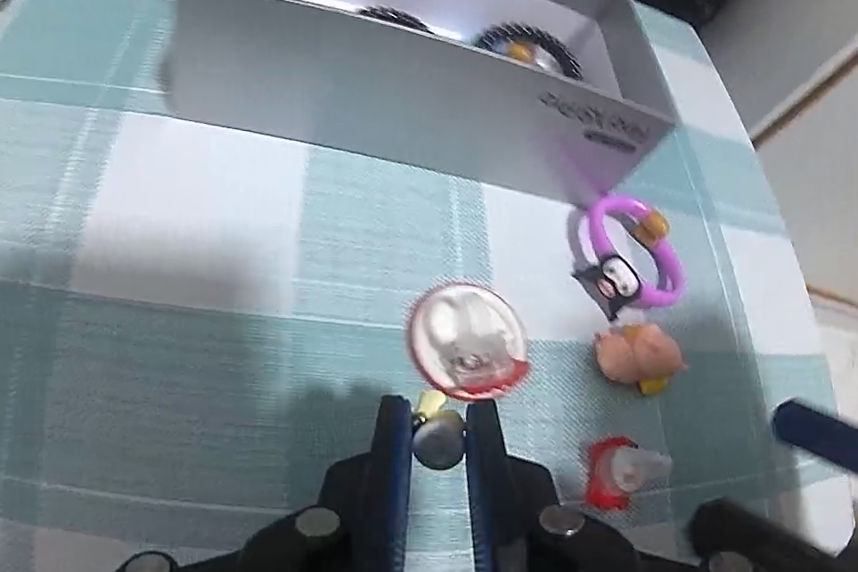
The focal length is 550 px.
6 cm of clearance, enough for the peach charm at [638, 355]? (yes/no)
Yes
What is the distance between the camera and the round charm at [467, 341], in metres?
About 0.183 m.
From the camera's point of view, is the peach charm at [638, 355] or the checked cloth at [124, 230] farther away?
The peach charm, I'd say.
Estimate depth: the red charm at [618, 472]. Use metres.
Depth: 0.169 m.
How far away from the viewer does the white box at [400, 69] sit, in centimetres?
Its depth is about 16.6 cm.
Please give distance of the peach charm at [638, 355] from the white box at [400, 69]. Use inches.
It's about 5.1 in.
